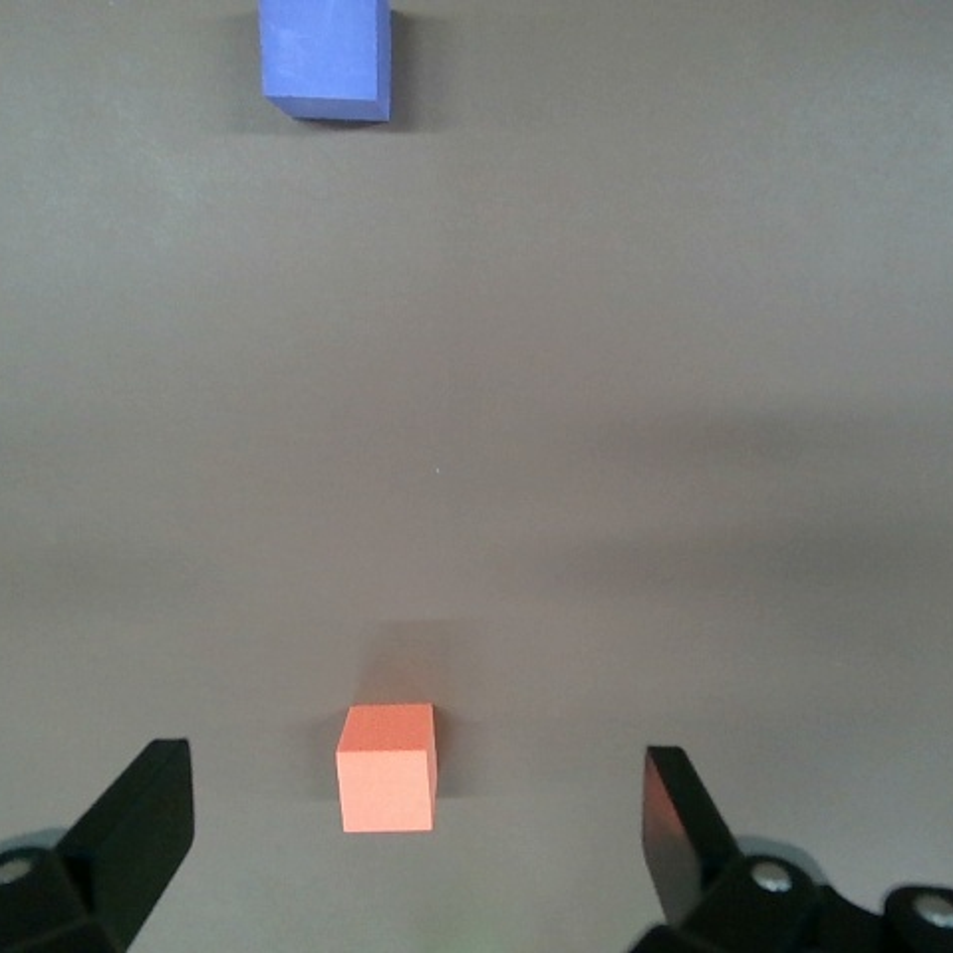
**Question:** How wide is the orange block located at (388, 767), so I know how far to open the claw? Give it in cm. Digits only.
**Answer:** 6.9

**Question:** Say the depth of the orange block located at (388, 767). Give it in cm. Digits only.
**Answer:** 51.2

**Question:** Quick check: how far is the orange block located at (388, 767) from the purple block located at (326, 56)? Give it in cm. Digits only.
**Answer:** 42.7

